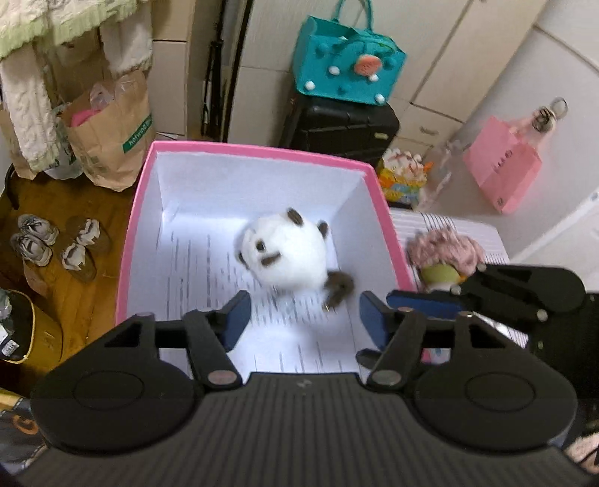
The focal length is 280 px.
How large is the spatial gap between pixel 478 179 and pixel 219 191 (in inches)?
40.57

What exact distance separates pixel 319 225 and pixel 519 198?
36.34 inches

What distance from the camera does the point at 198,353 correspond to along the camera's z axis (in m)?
0.068

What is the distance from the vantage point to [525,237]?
0.764 meters

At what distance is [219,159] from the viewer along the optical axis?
0.730ft

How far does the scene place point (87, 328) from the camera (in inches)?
26.46

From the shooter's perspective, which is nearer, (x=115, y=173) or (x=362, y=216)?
(x=362, y=216)

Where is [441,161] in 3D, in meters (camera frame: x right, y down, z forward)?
(0.642, -0.321, 1.143)

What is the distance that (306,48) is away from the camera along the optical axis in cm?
59.4

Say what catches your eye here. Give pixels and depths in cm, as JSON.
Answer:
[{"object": "teal bag", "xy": [346, 65], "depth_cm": 64.5}, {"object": "black suitcase", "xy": [340, 125], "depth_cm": 76.7}, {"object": "pink box", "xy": [258, 151], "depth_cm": 22.4}, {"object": "paper bag", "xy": [112, 131], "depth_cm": 64.7}, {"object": "round white plush toy", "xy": [286, 255], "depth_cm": 23.2}, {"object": "pink bag", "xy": [502, 168], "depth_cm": 81.1}]

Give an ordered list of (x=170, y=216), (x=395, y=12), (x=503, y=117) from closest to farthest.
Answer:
(x=170, y=216) → (x=395, y=12) → (x=503, y=117)

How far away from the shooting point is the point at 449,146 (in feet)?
3.672

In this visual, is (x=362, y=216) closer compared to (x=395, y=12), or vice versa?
(x=362, y=216)

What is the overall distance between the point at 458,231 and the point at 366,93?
521mm

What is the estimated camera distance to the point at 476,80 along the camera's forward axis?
0.859 metres

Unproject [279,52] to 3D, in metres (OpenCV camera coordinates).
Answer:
(-0.071, -0.554, 0.740)

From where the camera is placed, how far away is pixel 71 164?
0.704 meters

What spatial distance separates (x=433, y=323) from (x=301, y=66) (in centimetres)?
71.5
